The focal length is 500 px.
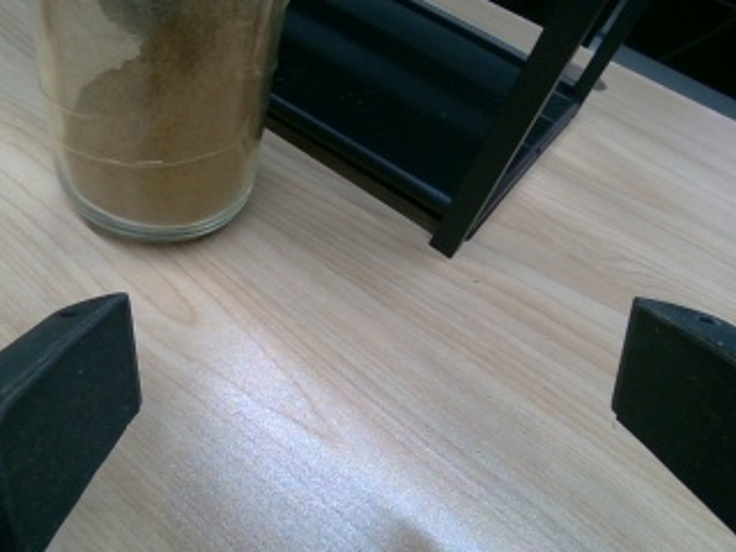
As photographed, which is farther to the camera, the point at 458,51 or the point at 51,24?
the point at 458,51

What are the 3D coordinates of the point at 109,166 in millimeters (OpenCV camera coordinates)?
(-47, -20, 87)

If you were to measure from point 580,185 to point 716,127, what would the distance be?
13.2 cm

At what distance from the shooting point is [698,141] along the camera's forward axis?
0.240m

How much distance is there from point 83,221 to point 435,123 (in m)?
0.101

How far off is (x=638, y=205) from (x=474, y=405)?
0.392 feet

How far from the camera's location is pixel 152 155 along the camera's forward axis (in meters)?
0.086

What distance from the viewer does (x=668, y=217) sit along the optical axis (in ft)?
0.603

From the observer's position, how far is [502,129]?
11.2cm

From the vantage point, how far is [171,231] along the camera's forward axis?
10.0cm

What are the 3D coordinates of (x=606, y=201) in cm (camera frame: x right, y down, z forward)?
(8.2, -2.6, 17.9)

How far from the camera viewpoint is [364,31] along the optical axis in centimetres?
18.2

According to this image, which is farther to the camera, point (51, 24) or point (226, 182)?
point (226, 182)

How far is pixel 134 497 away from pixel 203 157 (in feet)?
0.192

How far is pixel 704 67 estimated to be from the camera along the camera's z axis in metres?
1.060

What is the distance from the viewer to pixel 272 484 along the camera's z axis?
0.081m
